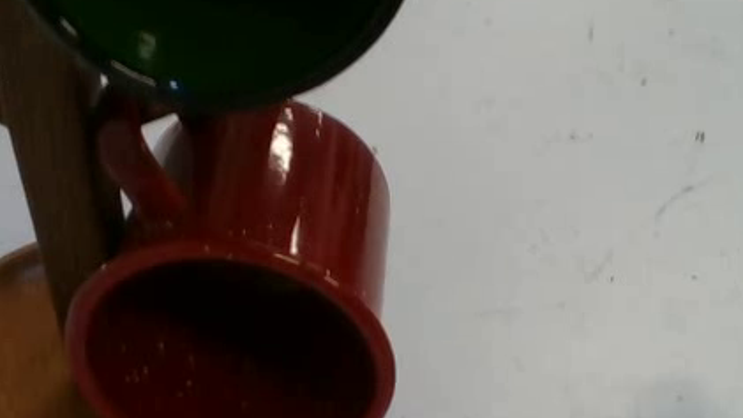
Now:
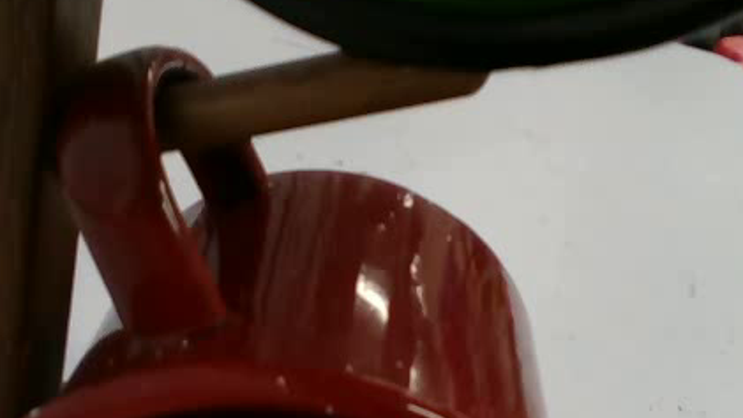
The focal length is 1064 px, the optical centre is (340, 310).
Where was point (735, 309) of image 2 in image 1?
[626, 42]
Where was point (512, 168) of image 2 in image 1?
out of view
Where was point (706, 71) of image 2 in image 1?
out of view
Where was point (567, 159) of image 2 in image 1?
out of view
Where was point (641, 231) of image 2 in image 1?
out of view
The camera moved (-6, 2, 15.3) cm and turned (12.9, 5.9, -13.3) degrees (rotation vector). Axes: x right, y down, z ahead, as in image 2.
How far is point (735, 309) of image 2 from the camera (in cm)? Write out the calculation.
In image 1: (626, 42)
Lens distortion: small
With the camera's turn undone = (626, 42) rotated by (-12.9, -5.9, 13.3) degrees = (531, 345)
Shift in x = 531 - 735 = -204 px
Pixels from centre = 531 - 340 = 191 px
Depth = (focal length · move right - pixels from centre · move ahead) / shift = (1064 · (-6) - 191 · 15.3) / (-204) = (-6384 - 2922.3) / (-204) = -9306.3 / (-204) = 45.6 cm
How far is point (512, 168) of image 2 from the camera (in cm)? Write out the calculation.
In image 1: out of view, so can't triangulate
Estimated depth ≈ 51.0 cm
